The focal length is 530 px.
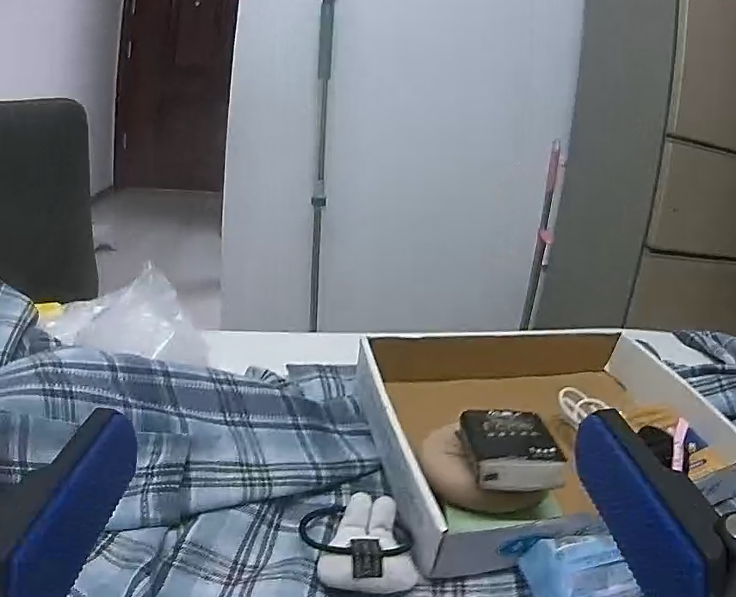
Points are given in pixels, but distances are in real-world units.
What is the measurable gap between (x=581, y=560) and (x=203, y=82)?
3967 mm

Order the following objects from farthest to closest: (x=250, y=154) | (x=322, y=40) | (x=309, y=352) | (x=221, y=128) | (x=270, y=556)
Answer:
(x=221, y=128) → (x=250, y=154) → (x=322, y=40) → (x=309, y=352) → (x=270, y=556)

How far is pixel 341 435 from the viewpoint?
1.078 feet

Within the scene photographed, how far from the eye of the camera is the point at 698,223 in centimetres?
101.7

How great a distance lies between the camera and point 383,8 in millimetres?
1216

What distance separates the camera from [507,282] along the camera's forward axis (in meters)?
1.553

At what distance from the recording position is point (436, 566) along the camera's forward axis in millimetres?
227

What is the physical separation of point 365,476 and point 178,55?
3.922m

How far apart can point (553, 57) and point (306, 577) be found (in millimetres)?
1462

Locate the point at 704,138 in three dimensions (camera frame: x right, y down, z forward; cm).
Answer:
(73.2, -33.0, 93.8)

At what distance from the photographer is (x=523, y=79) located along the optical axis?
1327mm

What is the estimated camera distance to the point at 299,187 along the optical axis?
1.370m

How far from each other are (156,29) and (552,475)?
4.088 m

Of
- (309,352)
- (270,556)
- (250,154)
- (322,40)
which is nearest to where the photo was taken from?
(270,556)

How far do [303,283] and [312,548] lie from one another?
1.250 meters

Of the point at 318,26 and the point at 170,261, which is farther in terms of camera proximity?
the point at 170,261

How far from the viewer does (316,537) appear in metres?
0.249

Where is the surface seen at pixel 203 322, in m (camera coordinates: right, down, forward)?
(-0.663, 0.101, 2.071)

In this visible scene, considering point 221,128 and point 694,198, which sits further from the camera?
point 221,128

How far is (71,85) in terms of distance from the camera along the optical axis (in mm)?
2710

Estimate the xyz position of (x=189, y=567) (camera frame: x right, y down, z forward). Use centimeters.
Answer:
(-8.3, 12.9, 21.8)

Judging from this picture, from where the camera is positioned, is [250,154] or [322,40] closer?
[322,40]

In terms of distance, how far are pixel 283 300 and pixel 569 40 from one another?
1110mm
